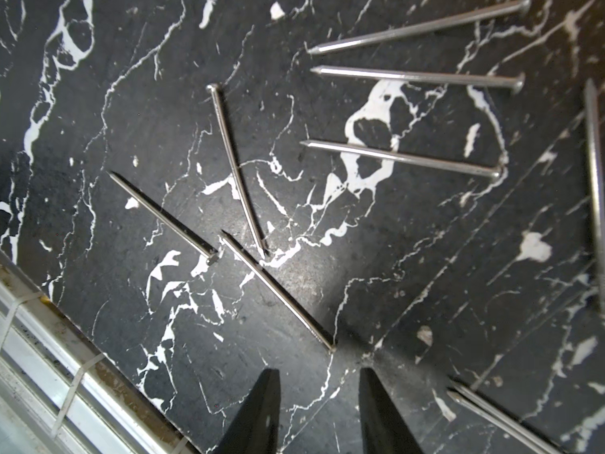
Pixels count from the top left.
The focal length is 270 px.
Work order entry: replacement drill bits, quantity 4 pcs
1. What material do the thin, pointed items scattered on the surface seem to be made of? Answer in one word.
Metal
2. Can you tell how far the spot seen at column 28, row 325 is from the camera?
18.6 cm
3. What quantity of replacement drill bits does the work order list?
4 pcs
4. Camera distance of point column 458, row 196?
10.1 cm
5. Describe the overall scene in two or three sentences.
Several nails lie scattered on a black surface with white, marble-like veins. Two dark gripper fingers reach in from the bottom edge. Part of a pale, rack-like object with some brownish staining is visible in the lower left corner.
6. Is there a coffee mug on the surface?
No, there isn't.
